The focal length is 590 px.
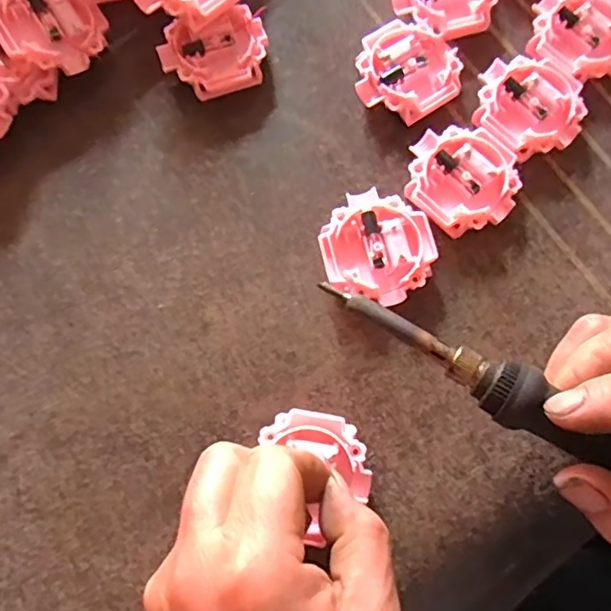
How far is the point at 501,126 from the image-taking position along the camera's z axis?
0.28 metres

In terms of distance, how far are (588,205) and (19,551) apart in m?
0.31

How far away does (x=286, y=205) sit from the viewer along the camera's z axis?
29.2 cm

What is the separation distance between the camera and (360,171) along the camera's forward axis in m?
0.30

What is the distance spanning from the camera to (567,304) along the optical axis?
0.28 meters

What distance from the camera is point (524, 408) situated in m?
0.20

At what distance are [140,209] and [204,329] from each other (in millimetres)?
70

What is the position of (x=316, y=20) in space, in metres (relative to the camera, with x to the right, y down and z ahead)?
(0.006, -0.159, 0.316)

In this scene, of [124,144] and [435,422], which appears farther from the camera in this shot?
[124,144]

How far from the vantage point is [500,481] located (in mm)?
261

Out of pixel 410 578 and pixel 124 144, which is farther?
pixel 124 144

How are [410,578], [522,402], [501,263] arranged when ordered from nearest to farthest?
[522,402] → [410,578] → [501,263]

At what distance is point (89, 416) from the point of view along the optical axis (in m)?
0.27

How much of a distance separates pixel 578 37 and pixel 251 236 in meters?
0.20

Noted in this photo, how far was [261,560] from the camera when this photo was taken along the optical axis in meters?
0.19

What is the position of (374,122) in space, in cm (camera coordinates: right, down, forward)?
(3.6, -9.6, 30.1)

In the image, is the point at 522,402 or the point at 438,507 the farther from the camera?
the point at 438,507

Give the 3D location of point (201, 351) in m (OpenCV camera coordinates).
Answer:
(-0.048, 0.021, 0.278)

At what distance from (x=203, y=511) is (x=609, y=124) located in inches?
10.73

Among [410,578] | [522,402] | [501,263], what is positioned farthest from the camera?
[501,263]

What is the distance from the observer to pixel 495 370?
20.1cm

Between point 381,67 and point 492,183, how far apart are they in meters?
0.08

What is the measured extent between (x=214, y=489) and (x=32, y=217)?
17.2 cm
